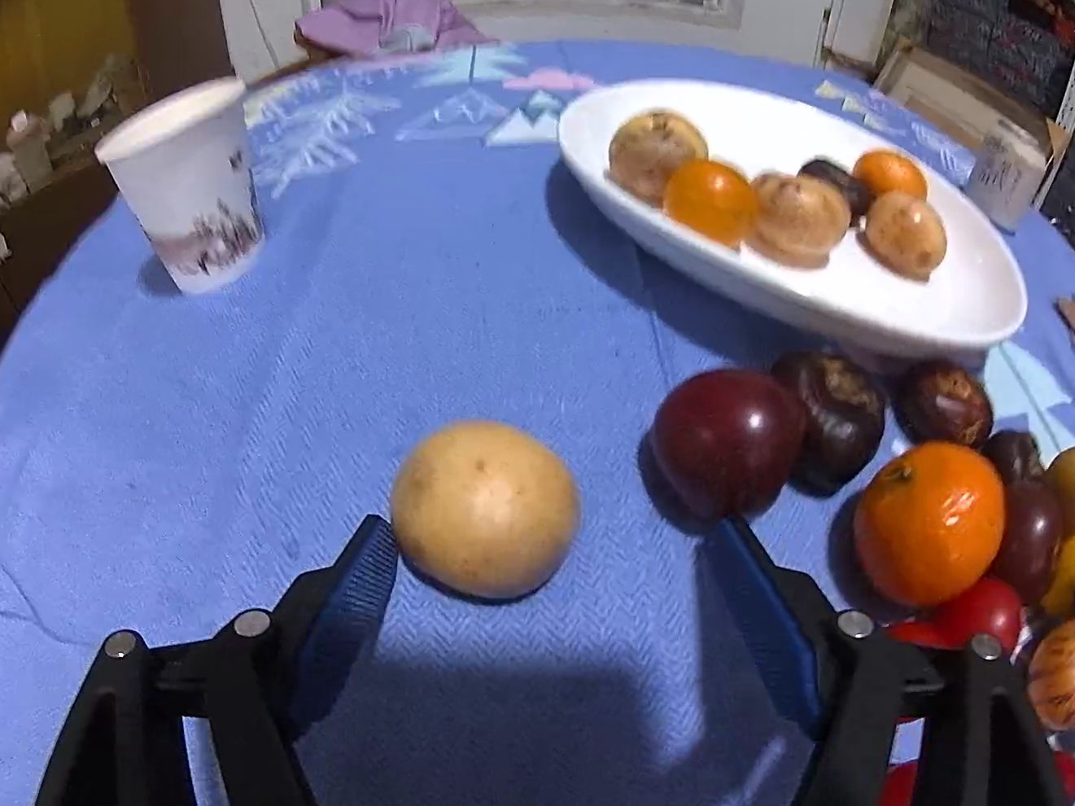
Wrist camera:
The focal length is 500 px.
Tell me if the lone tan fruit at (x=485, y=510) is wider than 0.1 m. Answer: no
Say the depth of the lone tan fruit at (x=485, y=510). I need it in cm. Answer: 10.1
